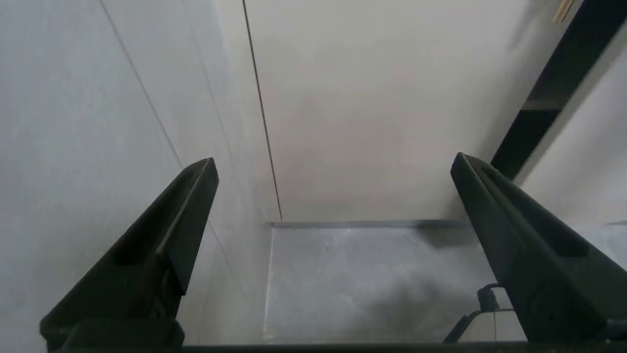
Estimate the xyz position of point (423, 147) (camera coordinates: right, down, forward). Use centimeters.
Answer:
(18.6, -5.6, 54.6)

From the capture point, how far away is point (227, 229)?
40.4cm

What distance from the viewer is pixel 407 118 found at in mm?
495

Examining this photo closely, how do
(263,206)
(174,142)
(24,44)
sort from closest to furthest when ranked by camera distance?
1. (24,44)
2. (174,142)
3. (263,206)

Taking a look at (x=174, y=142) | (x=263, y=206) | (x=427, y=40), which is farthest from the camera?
(x=263, y=206)

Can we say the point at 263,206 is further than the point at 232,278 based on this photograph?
Yes

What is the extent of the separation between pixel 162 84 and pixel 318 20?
0.215 metres

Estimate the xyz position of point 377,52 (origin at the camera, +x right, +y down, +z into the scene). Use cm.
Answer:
(8.0, -16.1, 40.6)

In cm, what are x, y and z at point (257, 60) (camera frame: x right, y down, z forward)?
(-7.3, -15.4, 41.3)

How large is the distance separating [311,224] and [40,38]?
0.679 metres

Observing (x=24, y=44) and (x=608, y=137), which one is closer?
(x=24, y=44)

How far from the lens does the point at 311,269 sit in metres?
0.743

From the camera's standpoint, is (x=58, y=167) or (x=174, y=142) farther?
(x=174, y=142)

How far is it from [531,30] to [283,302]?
2.094ft

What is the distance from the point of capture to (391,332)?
662 mm

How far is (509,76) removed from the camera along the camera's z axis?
44.3cm

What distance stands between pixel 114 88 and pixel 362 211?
1.856 feet

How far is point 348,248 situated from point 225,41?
53.2cm

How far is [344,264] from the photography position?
2.450 feet

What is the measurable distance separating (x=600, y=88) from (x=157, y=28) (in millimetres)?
579

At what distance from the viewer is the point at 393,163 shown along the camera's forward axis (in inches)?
22.57

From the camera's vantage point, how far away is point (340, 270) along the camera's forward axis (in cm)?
74.0

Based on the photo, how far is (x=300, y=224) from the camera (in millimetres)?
787
